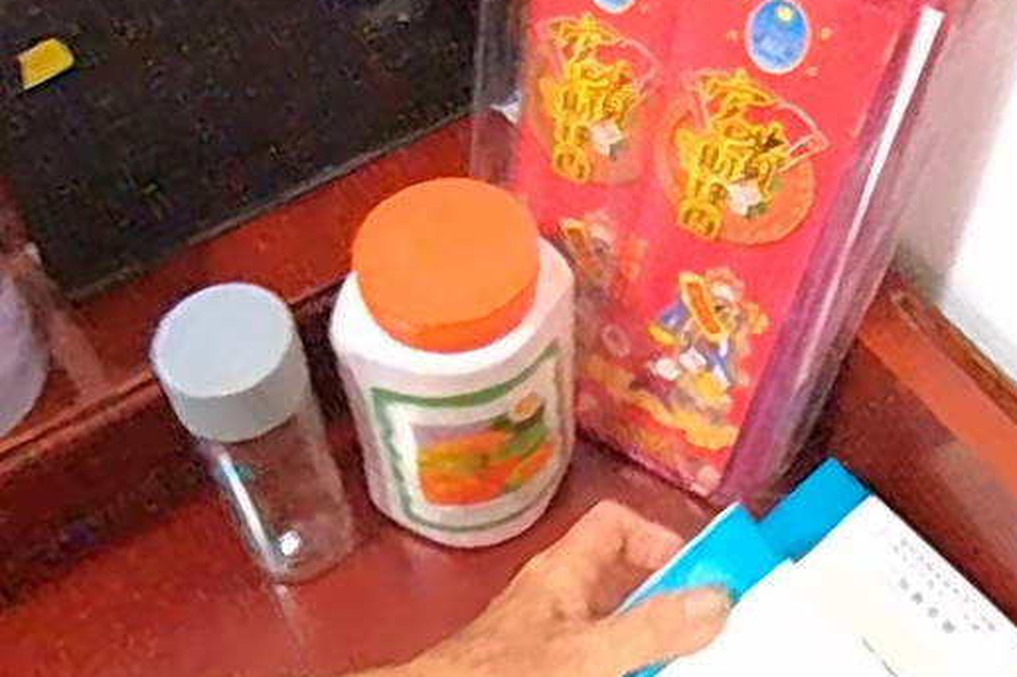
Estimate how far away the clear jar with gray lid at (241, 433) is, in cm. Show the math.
Edge pixels: (195, 292), (340, 560)
Real size ~ 13.9 cm
Size in the image = sqrt((340 - 195)**2 + (560 - 292)**2) = 305 px
Focal length ~ 1220 px
Distance from the camera = focal length * real size / size in the image = 1220 * 13.9 / 305 = 55.6 cm
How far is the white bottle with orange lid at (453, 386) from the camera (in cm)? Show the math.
Edge pixels: (450, 177), (450, 548)
Real size ~ 16.9 cm
Size in the image = 548 - 177 = 371 px
Distance from the camera = focal length * real size / size in the image = 1220 * 16.9 / 371 = 55.6 cm
